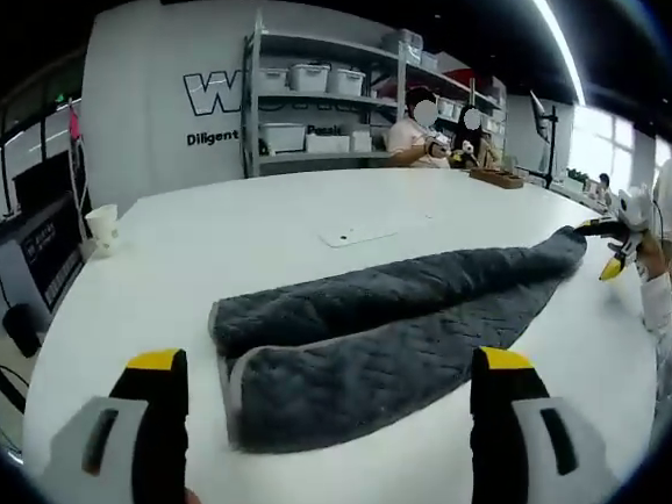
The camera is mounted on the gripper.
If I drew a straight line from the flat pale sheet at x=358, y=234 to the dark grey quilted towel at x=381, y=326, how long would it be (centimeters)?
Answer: Approximately 23.6 centimeters.
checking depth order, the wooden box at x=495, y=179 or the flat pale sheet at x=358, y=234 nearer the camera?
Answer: The flat pale sheet.
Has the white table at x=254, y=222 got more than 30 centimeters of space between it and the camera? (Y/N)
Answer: Y.
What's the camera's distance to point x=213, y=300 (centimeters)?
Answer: Approximately 25.5 centimeters.
